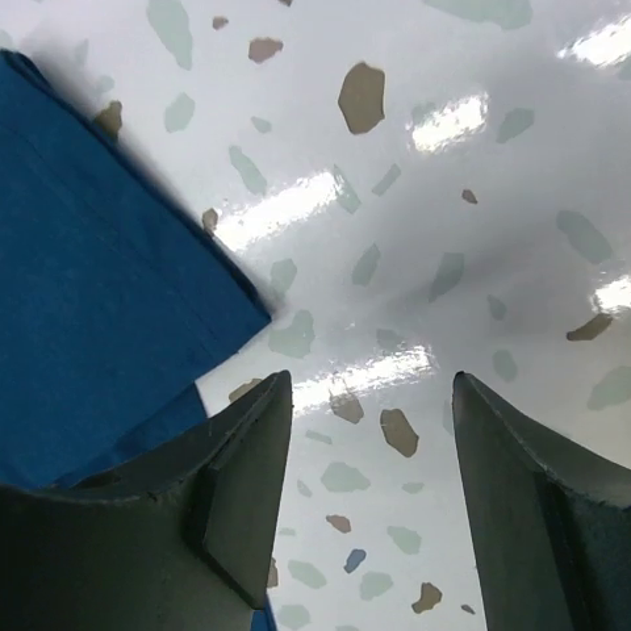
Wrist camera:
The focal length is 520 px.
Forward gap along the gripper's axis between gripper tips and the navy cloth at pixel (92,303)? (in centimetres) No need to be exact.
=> 5
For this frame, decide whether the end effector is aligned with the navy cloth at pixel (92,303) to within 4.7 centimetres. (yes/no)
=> No.
